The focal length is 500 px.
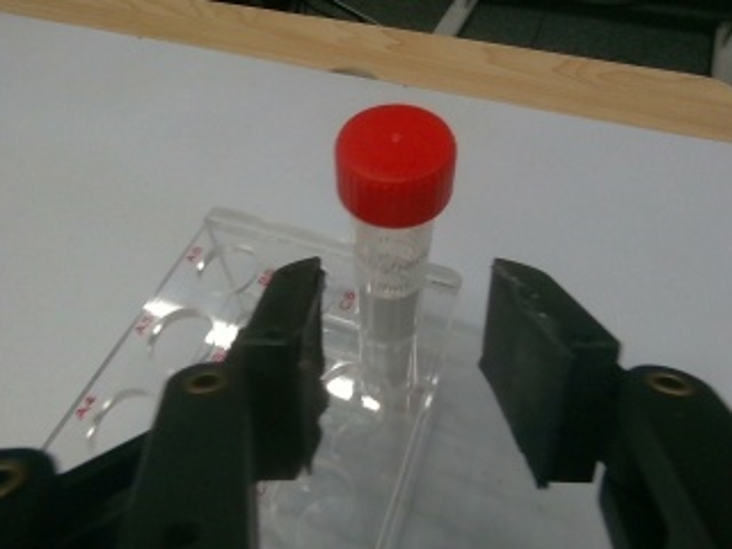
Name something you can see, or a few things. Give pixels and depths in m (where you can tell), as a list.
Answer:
- clear rack [216,314]
- red-capped tube [392,245]: 0.090 m

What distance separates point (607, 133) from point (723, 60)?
1.400 meters

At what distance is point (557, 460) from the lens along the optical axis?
78 mm

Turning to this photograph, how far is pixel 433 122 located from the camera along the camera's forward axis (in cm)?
8.3

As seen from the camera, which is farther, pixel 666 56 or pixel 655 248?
pixel 666 56

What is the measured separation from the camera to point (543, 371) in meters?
0.078

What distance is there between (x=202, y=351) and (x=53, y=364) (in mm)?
62

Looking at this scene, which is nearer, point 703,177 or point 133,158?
point 703,177

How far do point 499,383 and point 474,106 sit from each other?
234 mm

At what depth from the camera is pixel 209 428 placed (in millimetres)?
60

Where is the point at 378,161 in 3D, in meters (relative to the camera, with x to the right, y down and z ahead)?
(0.002, -0.018, 0.079)

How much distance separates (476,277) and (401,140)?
147 millimetres

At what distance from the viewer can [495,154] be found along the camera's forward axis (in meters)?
0.267

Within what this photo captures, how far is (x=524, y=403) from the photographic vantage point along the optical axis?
0.277 feet

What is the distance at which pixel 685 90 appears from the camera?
327mm

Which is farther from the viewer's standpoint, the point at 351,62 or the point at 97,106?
the point at 351,62

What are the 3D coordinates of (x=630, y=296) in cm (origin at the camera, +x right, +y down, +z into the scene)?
(11.2, 0.9, 21.2)

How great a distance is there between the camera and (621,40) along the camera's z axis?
1443mm
